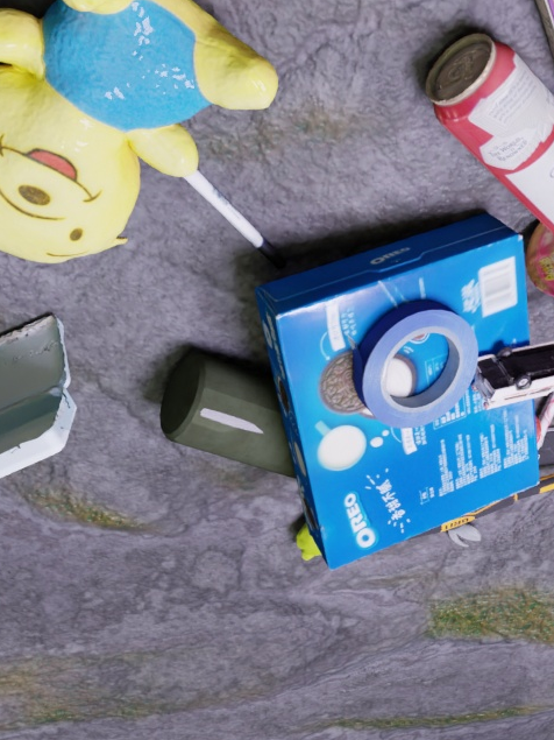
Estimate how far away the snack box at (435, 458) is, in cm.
82.5
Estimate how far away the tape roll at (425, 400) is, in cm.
76.8
